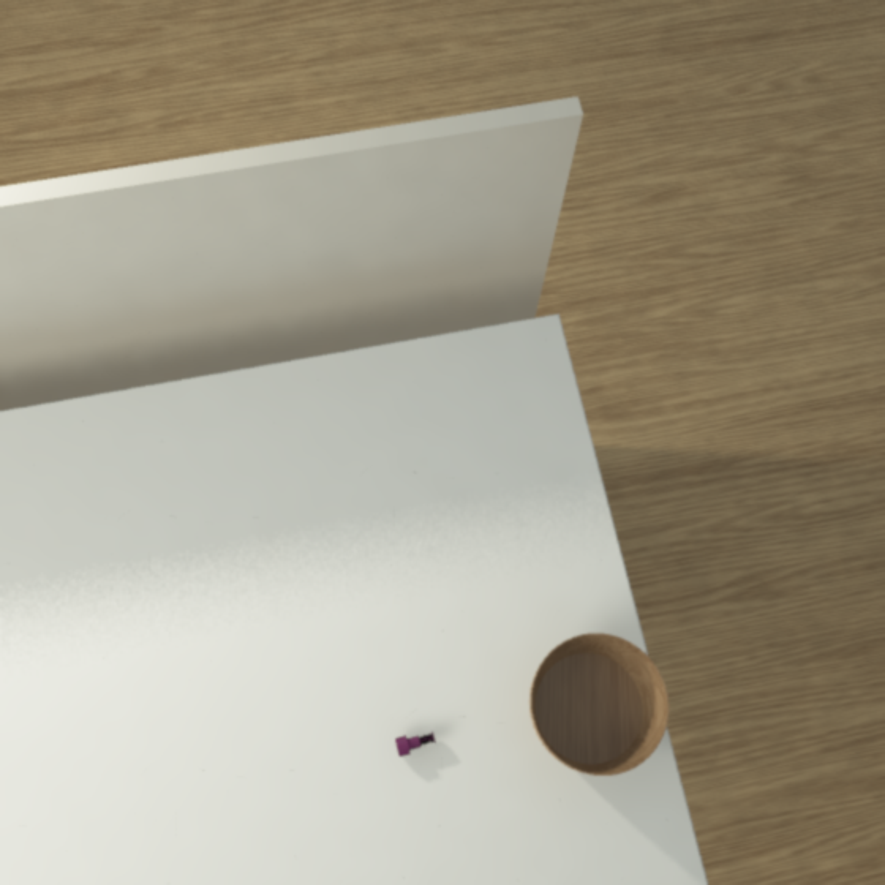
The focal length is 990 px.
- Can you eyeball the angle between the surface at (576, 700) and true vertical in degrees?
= 90
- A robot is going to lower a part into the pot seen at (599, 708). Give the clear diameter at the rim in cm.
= 13
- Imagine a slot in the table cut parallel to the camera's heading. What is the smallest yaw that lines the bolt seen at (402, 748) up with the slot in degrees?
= 72
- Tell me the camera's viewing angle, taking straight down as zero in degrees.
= 19
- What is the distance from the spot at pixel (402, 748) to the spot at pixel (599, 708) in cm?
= 20
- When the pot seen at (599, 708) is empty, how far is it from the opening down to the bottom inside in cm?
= 6
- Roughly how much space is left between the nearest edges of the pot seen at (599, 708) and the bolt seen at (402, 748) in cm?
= 10
